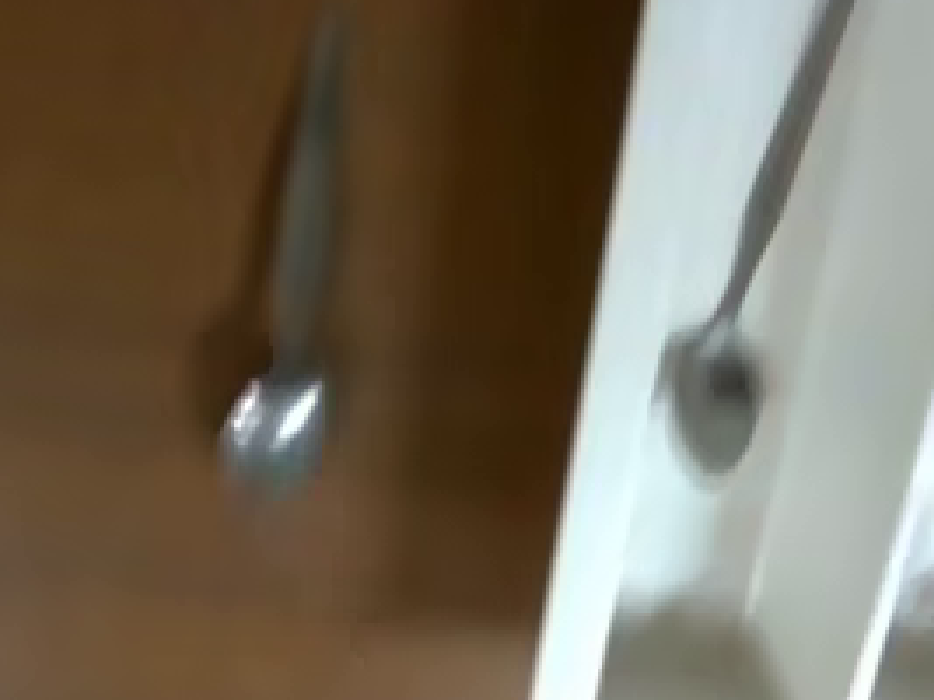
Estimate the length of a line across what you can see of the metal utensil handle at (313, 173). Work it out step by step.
Real size ~ 9.6 cm
Opposite edges: (289, 369), (334, 11)
Size in pixels = sqrt((334 - 289)**2 + (369 - 11)**2) = 361 px
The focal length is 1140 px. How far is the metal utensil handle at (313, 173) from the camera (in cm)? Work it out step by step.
Distance from the camera = focal length * real size / size in pixels = 1140 * 9.6 / 361 = 30.3 cm
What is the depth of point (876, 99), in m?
0.30
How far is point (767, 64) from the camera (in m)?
0.30
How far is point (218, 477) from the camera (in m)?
0.33
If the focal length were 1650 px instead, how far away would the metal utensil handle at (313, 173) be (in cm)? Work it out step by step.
Distance from the camera = focal length * real size / size in pixels = 1650 * 9.6 / 361 = 43.9 cm
